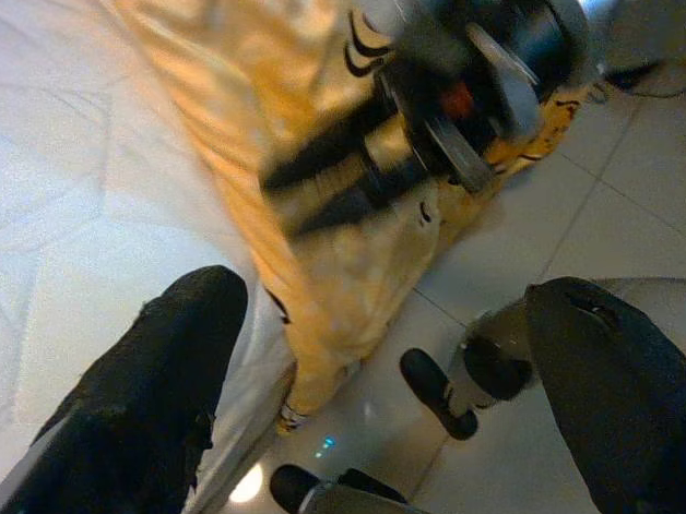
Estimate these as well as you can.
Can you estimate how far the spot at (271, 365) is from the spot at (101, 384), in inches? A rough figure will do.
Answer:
10 inches
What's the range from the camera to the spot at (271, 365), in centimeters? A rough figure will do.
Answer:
30 centimeters
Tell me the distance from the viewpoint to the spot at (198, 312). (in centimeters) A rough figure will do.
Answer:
8 centimeters
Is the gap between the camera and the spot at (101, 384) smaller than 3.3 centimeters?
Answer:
nope
